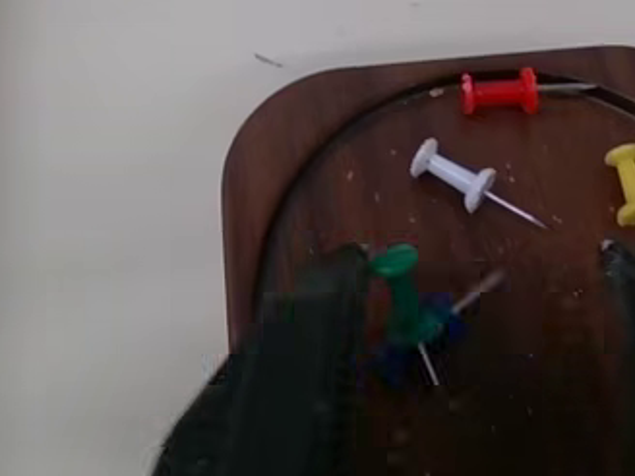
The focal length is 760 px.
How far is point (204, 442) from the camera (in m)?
0.07
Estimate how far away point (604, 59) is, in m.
0.15
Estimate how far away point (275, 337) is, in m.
0.07
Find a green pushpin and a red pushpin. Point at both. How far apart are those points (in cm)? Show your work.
Green pushpin: at (415, 326), depth ≈ 12.3 cm
Red pushpin: at (488, 93), depth ≈ 14.0 cm
Gap in the image plane ≈ 4.2 cm
Depth gap = 14.0 - 12.3 = 1.7 cm
Straight-line distance = √(gap in the image plane² + depth gap²) = √(4.2² + 1.7²) = 4.5 cm
